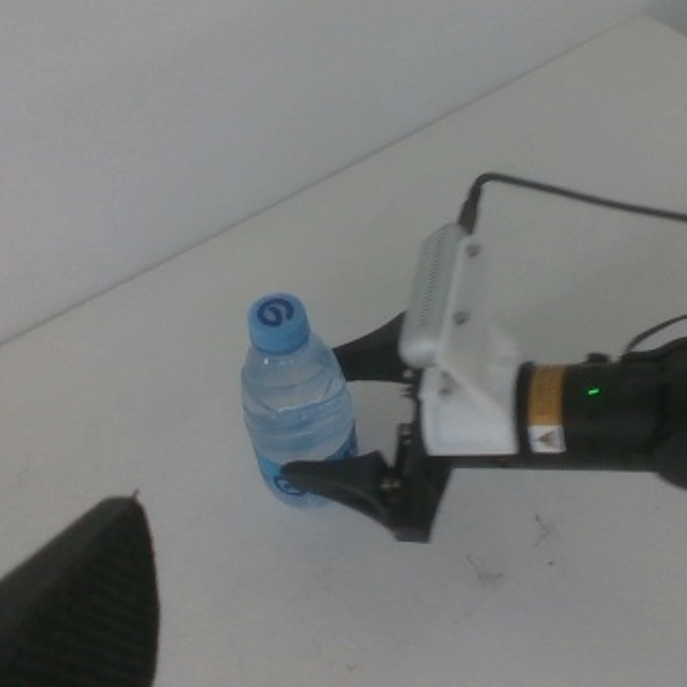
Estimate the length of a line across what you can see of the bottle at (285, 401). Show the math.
Actual size ≈ 6.1 cm
Opposite edges: (244, 410), (348, 390)
Size in the image = √((348 - 244)² + (410 - 390)²) = 106 px
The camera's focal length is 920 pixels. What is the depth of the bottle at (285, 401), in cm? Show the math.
Depth = focal length · actual size / size in the image = 920 · 6.1 / 106 = 52.9 cm
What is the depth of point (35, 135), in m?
0.61
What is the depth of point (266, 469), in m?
0.57
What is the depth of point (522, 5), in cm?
82.9
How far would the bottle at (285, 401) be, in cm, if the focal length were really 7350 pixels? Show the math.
Depth = focal length · actual size / size in the image = 7350 · 6.1 / 106 = 423.0 cm
